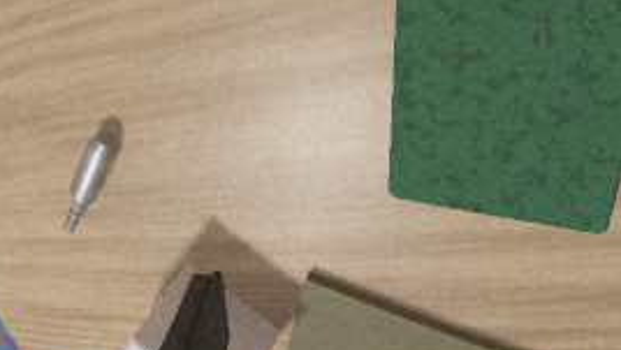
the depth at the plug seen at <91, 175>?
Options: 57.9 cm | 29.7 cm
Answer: 29.7 cm
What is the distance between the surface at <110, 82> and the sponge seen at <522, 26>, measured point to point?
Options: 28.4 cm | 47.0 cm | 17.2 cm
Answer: 17.2 cm
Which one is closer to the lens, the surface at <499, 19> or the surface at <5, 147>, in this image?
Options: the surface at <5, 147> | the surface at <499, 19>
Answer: the surface at <499, 19>
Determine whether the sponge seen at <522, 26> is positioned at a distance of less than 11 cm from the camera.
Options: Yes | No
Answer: No
